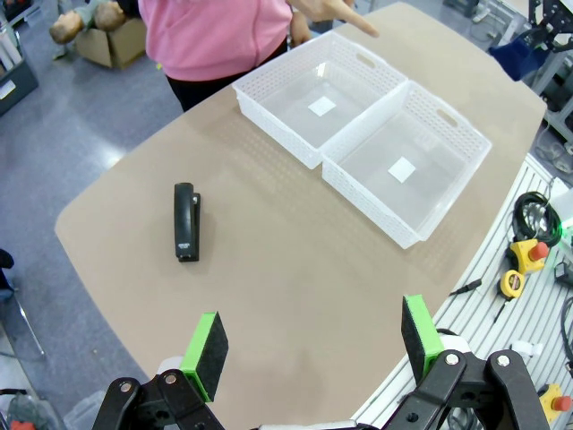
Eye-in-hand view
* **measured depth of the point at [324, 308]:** 47.7 cm.
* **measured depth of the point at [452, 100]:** 68.6 cm.
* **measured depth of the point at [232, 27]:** 65.5 cm.
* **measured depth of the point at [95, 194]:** 53.3 cm.
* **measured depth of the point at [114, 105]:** 180.9 cm.
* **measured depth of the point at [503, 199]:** 58.2 cm.
